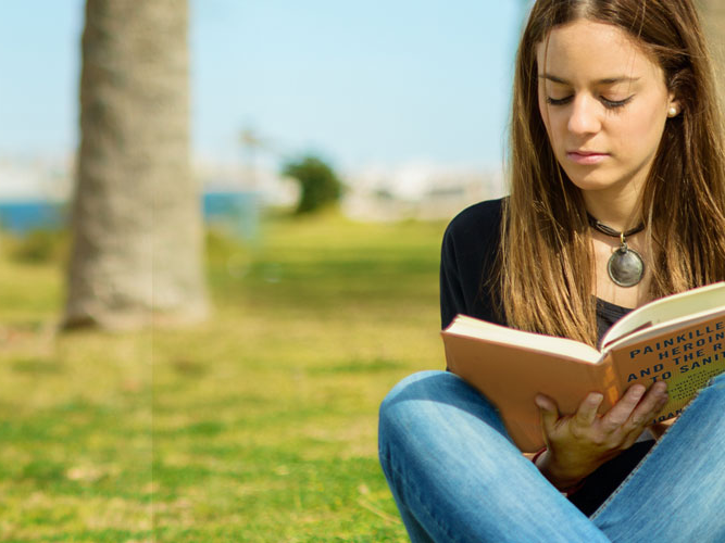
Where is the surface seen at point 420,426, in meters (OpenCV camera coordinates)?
(0.09, 0.25, 2.41)

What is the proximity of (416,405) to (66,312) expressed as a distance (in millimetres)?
7699

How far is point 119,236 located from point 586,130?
23.9 ft

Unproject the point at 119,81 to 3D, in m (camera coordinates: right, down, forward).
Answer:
(-1.44, -1.14, 9.40)

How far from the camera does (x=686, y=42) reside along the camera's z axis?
2599 millimetres

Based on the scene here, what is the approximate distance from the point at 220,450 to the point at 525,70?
3.61 meters

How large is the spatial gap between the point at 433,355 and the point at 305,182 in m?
22.4

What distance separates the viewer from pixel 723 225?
2.60 meters

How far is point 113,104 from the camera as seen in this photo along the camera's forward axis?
9.42m

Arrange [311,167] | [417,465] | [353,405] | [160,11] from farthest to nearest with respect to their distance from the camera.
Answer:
[311,167] → [160,11] → [353,405] → [417,465]

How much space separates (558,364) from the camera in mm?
2269

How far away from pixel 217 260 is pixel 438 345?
11507 millimetres

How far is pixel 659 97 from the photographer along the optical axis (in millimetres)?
2578

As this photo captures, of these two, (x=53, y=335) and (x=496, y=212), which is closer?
(x=496, y=212)

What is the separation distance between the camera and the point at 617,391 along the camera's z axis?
231cm

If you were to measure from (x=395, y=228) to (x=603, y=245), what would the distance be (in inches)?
1123

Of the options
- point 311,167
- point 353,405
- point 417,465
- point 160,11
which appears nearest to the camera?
point 417,465

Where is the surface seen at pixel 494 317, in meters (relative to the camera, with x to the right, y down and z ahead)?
(0.24, 0.08, 2.72)

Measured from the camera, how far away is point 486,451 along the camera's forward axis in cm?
234

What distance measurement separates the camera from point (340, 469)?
16.9 feet

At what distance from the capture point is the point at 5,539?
4604 mm
